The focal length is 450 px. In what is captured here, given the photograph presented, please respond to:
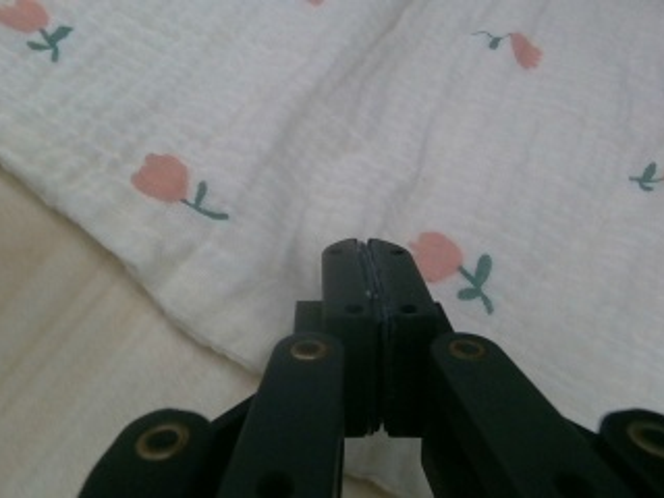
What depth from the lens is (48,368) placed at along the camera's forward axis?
0.10 metres

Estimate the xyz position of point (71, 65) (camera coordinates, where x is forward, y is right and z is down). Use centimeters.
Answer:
(11.9, -7.0, -5.0)

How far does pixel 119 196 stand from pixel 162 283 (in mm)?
23

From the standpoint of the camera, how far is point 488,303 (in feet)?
0.39

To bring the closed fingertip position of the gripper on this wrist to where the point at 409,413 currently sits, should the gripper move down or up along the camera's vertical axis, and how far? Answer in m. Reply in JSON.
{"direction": "down", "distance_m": 0.021}

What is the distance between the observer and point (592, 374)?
0.12 meters

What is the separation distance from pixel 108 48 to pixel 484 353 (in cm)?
12.8

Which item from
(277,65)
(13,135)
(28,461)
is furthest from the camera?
(277,65)

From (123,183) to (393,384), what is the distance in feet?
0.23

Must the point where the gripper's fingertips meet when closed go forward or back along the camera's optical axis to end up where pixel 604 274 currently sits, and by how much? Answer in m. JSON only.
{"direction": "forward", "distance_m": 0.022}

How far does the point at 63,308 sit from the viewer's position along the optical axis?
10.3cm

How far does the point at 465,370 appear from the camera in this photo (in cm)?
6.8

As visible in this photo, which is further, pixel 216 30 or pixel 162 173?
pixel 216 30

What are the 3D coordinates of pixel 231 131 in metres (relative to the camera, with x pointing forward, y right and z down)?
(0.119, -0.027, -0.031)

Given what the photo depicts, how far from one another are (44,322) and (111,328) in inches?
0.58

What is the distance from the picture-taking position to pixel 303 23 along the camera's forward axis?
0.16m

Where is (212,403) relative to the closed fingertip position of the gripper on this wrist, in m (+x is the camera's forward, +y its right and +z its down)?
(-0.033, -0.028, 0.021)

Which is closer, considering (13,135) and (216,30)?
(13,135)

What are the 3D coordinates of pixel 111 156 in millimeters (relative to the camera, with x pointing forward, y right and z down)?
(103, -52, -22)

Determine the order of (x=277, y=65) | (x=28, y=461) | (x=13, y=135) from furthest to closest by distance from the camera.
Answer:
(x=277, y=65) → (x=13, y=135) → (x=28, y=461)

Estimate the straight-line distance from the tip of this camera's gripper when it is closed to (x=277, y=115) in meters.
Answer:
0.05

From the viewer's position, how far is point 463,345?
0.07 m

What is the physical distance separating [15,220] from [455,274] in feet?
0.37

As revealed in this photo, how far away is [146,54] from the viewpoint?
0.13 metres

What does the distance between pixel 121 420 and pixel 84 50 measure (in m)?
0.10

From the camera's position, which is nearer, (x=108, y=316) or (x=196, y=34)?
(x=108, y=316)

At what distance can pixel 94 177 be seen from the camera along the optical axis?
0.10 metres
